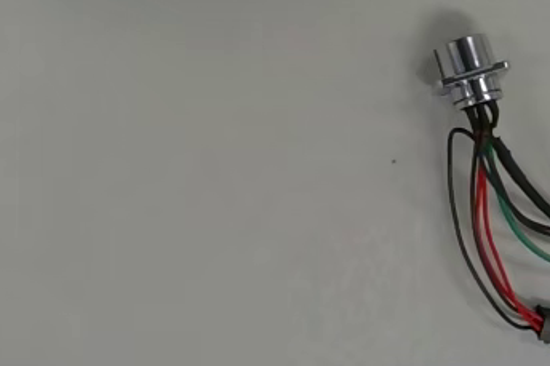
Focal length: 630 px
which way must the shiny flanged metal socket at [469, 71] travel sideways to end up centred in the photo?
Left.
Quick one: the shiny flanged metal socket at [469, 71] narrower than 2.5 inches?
Yes.
